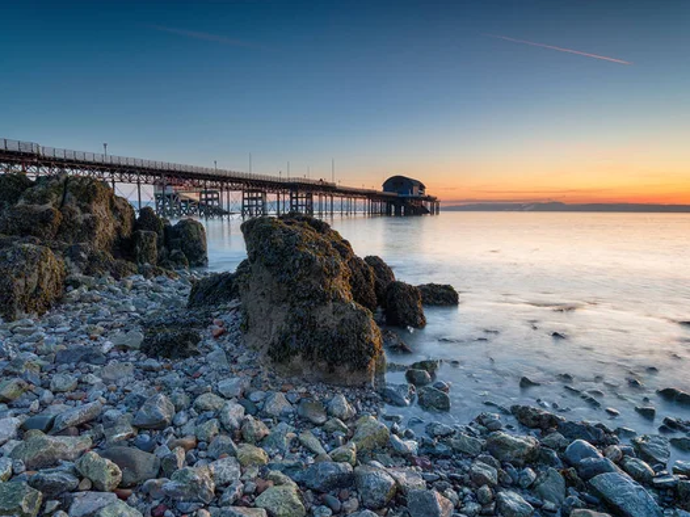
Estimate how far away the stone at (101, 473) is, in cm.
302.0
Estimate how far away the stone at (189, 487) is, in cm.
302.1
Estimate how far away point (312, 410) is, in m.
4.395
